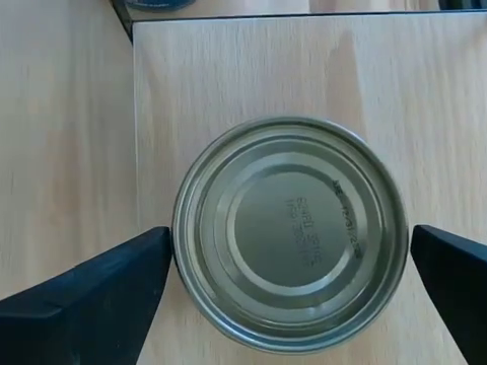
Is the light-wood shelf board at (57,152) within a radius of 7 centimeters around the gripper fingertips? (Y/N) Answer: N.
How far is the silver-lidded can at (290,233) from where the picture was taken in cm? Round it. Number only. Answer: 11
